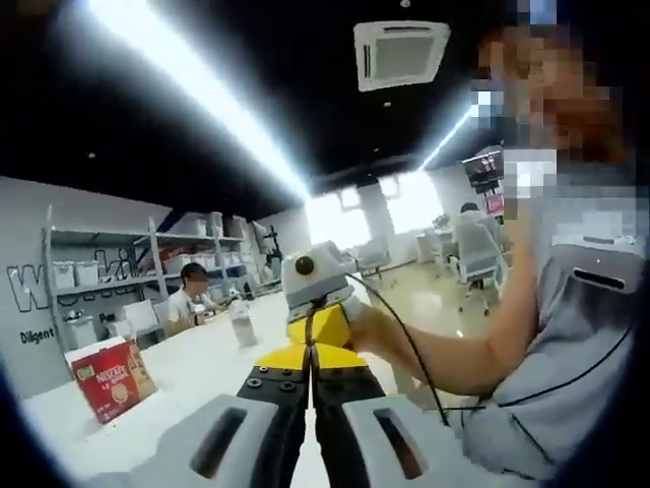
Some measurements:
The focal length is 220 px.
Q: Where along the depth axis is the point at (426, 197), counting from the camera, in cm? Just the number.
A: 478.9
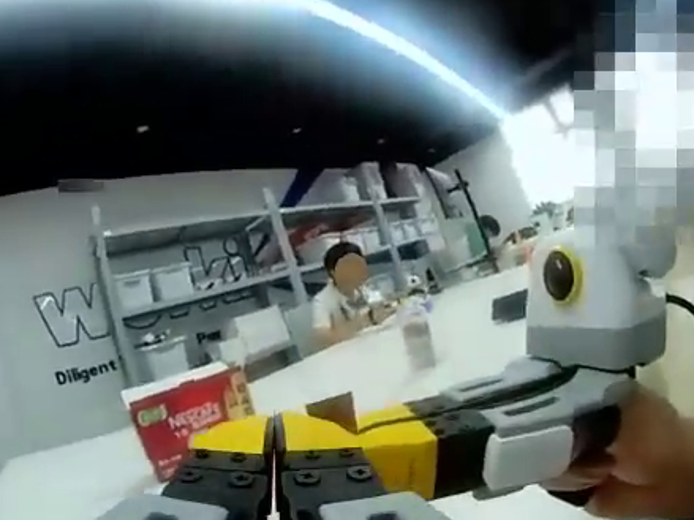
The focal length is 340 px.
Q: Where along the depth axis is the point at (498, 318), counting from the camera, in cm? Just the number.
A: 89.2
